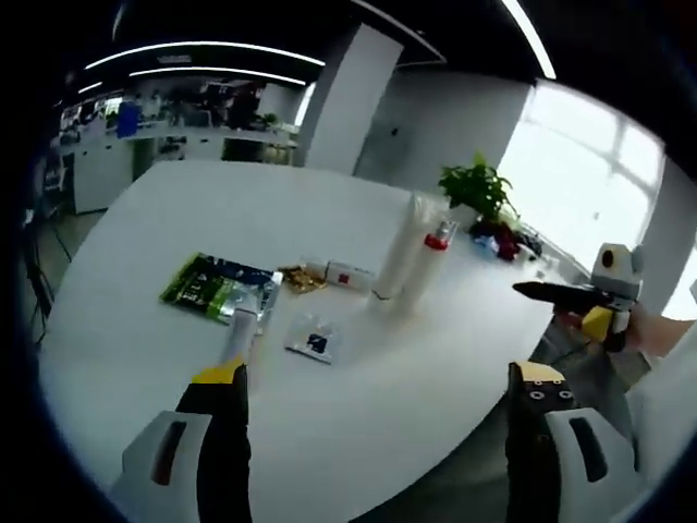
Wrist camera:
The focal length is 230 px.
> Please report the distance between the lens and the green packet at column 212, row 289.
25.4 cm
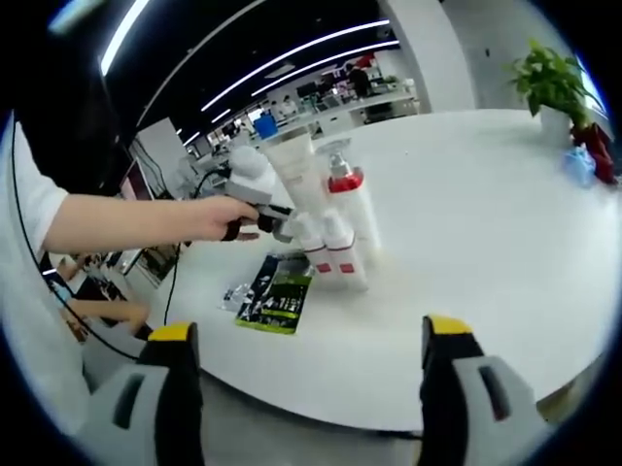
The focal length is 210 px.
> Please report the distance between the lens and the spot at column 328, row 199.
22.9 cm
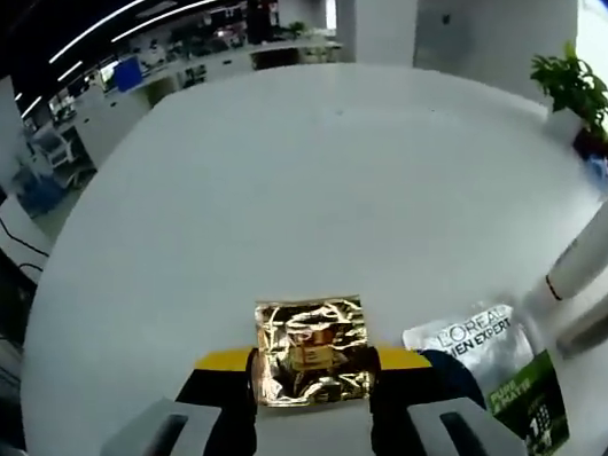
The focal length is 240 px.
> Please report the distance between the lens and the spot at column 365, row 126.
32.8 cm
